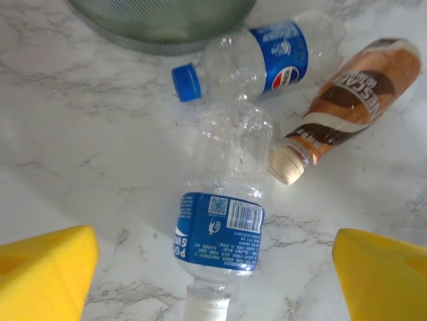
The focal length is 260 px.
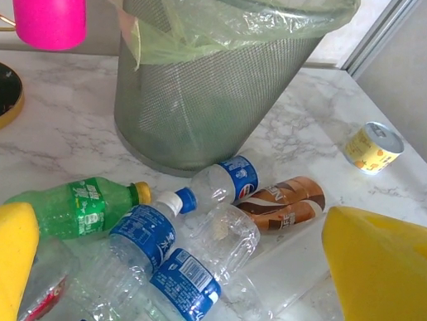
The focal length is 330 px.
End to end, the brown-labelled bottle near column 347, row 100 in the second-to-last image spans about 16.7 centimetres.
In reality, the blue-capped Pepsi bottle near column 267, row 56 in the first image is 5.3 centimetres wide.
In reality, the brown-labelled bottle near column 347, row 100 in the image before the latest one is 5.2 centimetres wide.
